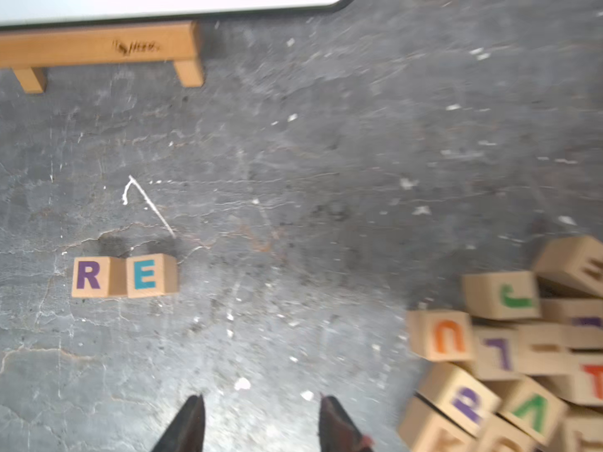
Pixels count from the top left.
lateral delta fingertips to the light wooden stand @ column 24, row 50
Answer in inches. -> 7.5 to the left
fingertips to the light wooden stand @ column 24, row 50, forward component along the gripper's pointing direction only? Answer in inches. -> 7.5
In its own camera frame, must the tool tip rise or drop to point straight at the light wooden stand @ column 24, row 50? -> up
